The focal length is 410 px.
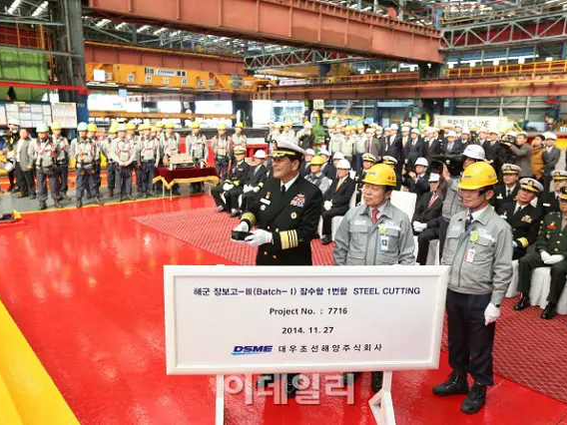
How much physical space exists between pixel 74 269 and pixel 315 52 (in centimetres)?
3529

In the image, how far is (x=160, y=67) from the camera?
2105 centimetres

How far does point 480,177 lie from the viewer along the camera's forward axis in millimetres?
3224

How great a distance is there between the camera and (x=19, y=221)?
8960 mm

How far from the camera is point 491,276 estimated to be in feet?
10.8

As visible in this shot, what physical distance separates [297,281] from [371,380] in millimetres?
1764

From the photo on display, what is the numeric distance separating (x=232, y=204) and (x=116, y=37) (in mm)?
39480

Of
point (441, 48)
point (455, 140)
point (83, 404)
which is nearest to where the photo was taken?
point (83, 404)

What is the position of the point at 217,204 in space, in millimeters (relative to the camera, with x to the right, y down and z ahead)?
(-1703, -218, 10670)

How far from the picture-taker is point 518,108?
3659 centimetres

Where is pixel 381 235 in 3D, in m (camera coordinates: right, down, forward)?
(0.82, 0.20, 3.46)

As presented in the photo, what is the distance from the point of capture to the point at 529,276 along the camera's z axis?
5.38m

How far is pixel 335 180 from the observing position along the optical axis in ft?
30.1

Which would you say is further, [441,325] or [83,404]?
[83,404]

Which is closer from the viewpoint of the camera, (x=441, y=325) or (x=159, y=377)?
(x=441, y=325)

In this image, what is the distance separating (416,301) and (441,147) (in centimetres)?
1182

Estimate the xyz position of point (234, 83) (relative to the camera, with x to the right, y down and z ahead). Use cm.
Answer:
(-278, -729, 2341)

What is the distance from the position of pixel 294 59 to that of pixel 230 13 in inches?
939

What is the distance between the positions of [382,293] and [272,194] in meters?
1.38

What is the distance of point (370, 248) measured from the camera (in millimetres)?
3507

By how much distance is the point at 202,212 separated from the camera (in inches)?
416

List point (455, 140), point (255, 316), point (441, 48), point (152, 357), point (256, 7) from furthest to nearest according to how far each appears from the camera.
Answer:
point (441, 48)
point (256, 7)
point (455, 140)
point (152, 357)
point (255, 316)

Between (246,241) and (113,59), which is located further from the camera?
(113,59)
